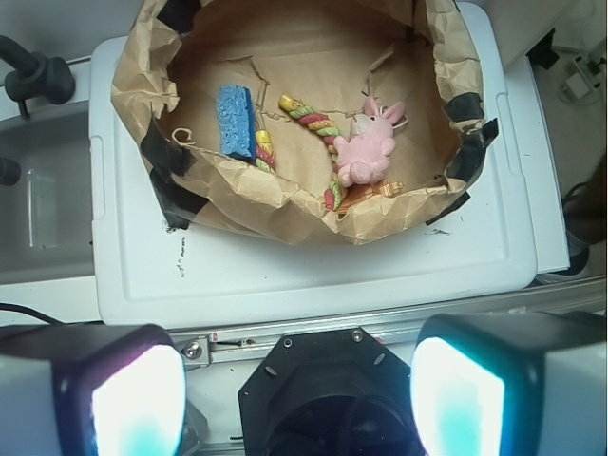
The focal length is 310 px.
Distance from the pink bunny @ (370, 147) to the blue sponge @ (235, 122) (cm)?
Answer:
11.6 centimeters
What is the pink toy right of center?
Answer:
Bunny
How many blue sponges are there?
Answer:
Just one
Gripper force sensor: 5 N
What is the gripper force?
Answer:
5 N
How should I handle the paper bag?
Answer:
Hold it gently by its sides so the paper doesn't tear.
